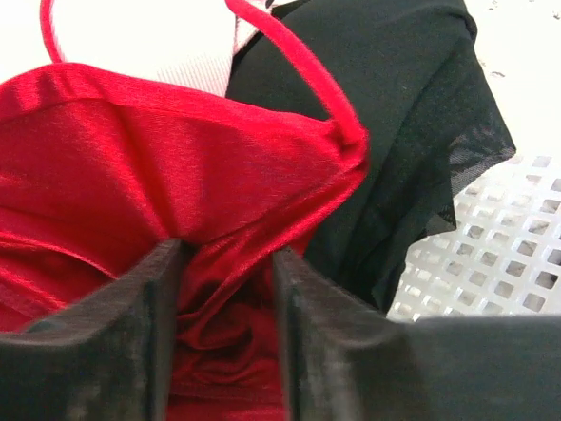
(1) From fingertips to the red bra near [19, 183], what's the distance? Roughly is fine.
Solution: 3 inches.
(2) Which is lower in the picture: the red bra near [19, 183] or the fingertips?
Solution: The fingertips.
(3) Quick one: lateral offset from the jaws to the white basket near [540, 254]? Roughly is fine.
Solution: Right by 5 inches.
